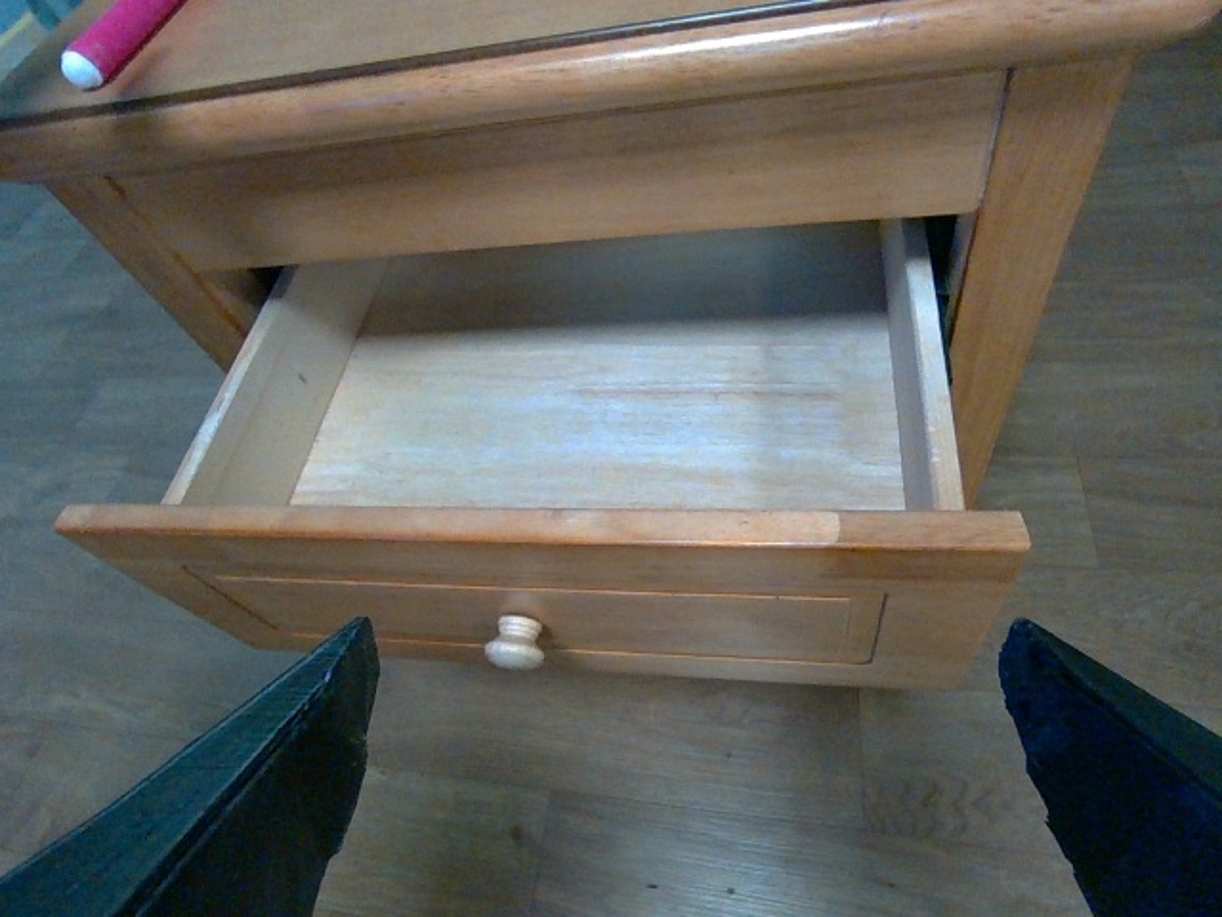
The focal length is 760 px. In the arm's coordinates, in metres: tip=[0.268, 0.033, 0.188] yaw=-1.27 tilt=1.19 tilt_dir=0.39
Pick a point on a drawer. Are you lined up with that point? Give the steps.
Drawer: pixel (671, 623)
Where the gripper would land, going straight down: below the image
Gap right in the image ≈ -0.026 m
Gap up in the image ≈ 0.093 m
Image right, in the arm's axes = (cos(yaw), sin(yaw)) = (cos(-1.27), sin(-1.27)) = (0.296, -0.955)
Image up, in the arm's axes = (-sin(yaw), cos(yaw)) = (0.955, 0.296)
Move = gap right × image right + gap up × image up = -0.026 × (0.296, -0.955) + 0.093 × (0.955, 0.296) = (0.081, 0.052) m
Target = tip + move = (0.268, 0.033) + (0.081, 0.052) = (0.349, 0.085) m
Length of the move = √(0.081² + 0.052²) = 0.096 m
Lined up (within 0.02 m)? 0.096 ≥ 0.02, so no
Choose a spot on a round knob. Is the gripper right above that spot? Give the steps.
Round knob: pixel (512, 642)
Where the gripper would land, going straight down: below the image
Gap right in the image ≈ -0.091 m
Gap up in the image ≈ 0.090 m
Image right, in the arm's axes = (cos(yaw), sin(yaw)) = (cos(-1.27), sin(-1.27)) = (0.296, -0.955)
Image up, in the arm's axes = (-sin(yaw), cos(yaw)) = (0.955, 0.296)
Move = gap right × image right + gap up × image up = -0.091 × (0.296, -0.955) + 0.090 × (0.955, 0.296) = (0.059, 0.114) m
Target = tip + move = (0.268, 0.033) + (0.059, 0.114) = (0.327, 0.147) m
Length of the move = √(0.059² + 0.114²) = 0.128 m
Lined up (within 0.02 m)? 0.128 ≥ 0.02, so no
